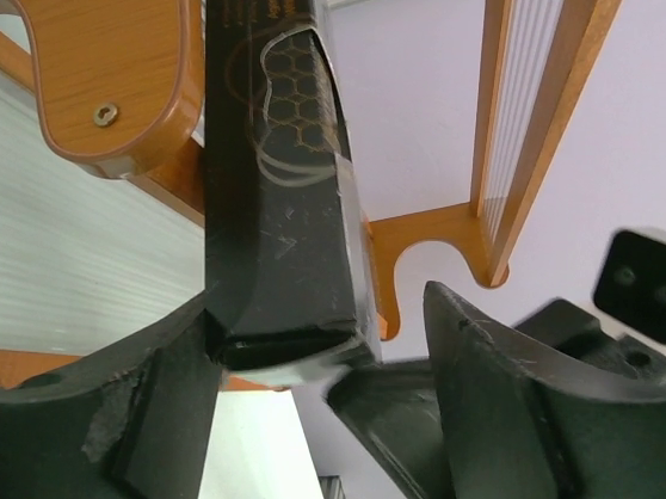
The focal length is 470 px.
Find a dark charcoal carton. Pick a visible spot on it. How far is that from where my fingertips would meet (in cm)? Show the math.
Where the fingertips would meet: pixel (325, 290), depth ≈ 14.9 cm
Dark charcoal carton: pixel (288, 279), depth ≈ 11.6 cm
Forward = object depth - fingertip depth = 11.6 - 14.9 = -3.3 cm
Right of the fingertips ≈ -0.9 cm
Down from the fingertips ≈ -0.7 cm
Distance = √(forward² + right² + down²) = √((-3.3)² + (-0.9)² + (-0.7)²) = 3.5 cm
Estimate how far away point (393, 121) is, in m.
0.606
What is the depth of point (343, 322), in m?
0.111
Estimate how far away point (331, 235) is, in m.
0.118
